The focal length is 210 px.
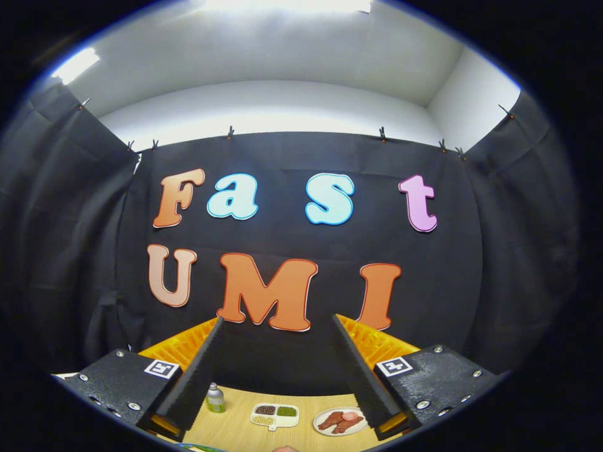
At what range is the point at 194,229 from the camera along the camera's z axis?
0.83 metres

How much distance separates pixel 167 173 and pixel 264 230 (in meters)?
0.77

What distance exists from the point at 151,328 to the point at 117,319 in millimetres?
224

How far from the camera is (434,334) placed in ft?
1.86

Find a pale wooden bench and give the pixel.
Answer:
[243,433]

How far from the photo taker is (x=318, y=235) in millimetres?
751

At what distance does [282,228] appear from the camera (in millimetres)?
776

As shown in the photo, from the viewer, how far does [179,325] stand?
0.73 metres

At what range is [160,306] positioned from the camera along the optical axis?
76.9cm

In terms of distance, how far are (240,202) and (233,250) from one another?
0.792 feet

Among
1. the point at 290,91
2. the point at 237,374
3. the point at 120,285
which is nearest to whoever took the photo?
the point at 237,374

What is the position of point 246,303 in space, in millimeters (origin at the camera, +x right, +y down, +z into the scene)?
(-194, 322, 676)

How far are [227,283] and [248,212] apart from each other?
1.104ft

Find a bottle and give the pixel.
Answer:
(215, 398)

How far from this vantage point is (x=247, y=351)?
0.62m

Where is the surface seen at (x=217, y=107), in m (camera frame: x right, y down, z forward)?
(-0.855, -1.498, 1.738)

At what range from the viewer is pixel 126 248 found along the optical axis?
2.748 feet

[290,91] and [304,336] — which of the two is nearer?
[304,336]

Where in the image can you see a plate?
(340, 421)

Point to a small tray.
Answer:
[274,415]

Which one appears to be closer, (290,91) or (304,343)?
(304,343)
